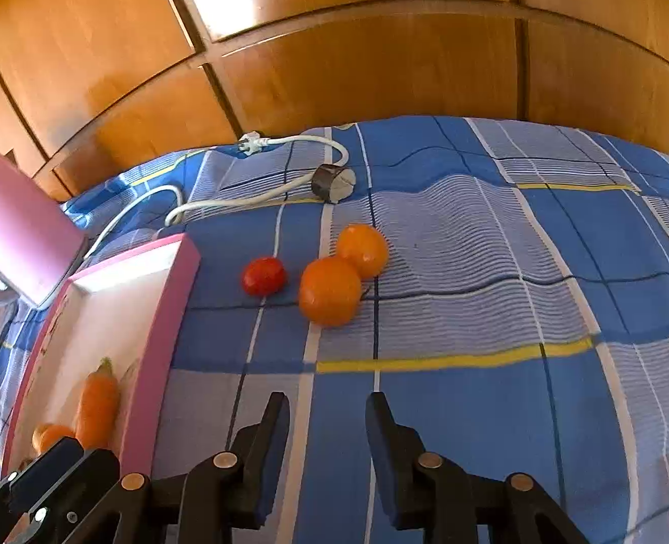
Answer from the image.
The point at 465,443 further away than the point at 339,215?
nope
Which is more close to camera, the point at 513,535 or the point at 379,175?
The point at 513,535, by the look of it.
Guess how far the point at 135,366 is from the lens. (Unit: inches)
Somewhere near 7.4 inches.
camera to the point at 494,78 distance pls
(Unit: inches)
It's roughly 12.0 inches from the lens.
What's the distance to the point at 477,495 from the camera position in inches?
Maybe 2.3 inches.
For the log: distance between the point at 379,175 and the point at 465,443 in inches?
Roughly 9.0 inches in a straight line.
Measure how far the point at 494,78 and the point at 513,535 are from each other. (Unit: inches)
The distance is about 17.3 inches.
